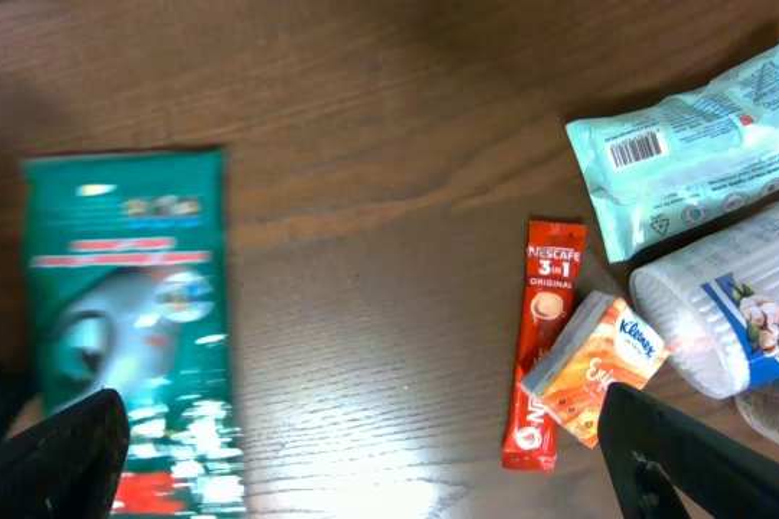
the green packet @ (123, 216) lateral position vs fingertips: left: 15.2cm
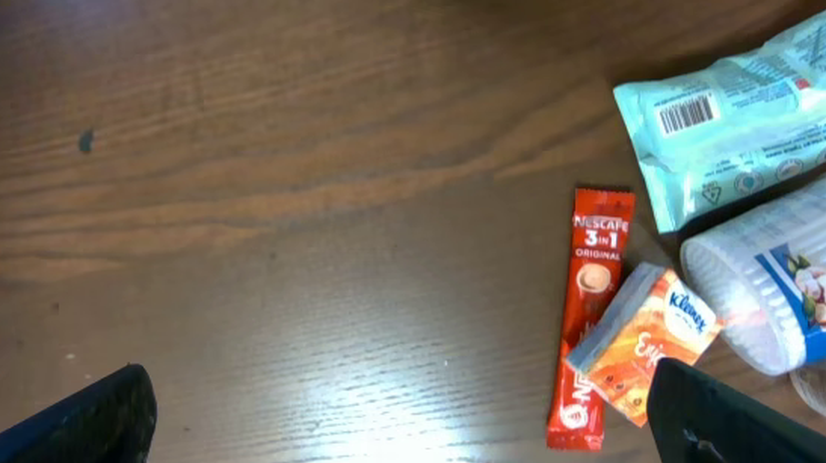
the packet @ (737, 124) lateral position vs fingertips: right: 17.9cm
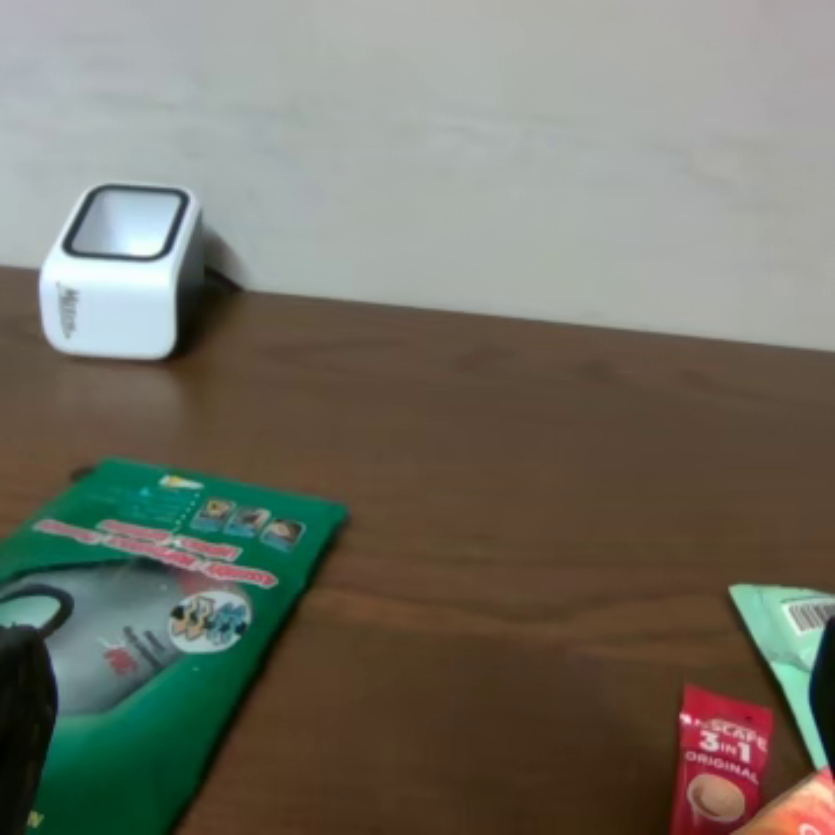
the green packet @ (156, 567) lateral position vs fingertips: left: 11.4cm
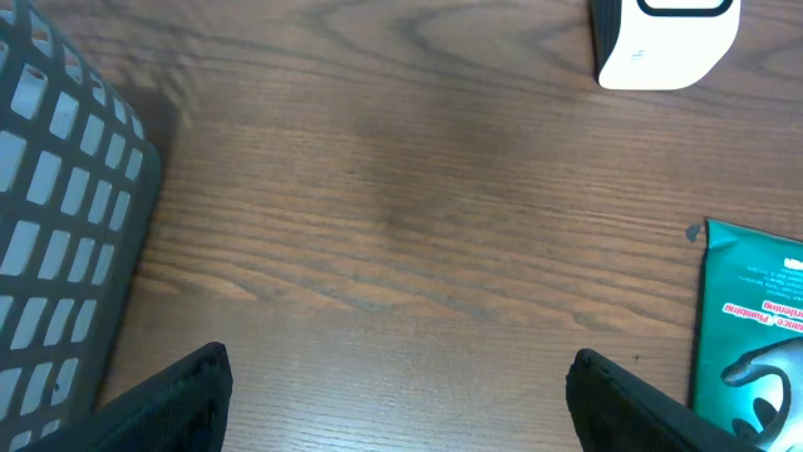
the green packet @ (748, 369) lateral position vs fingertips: right: 24.5cm
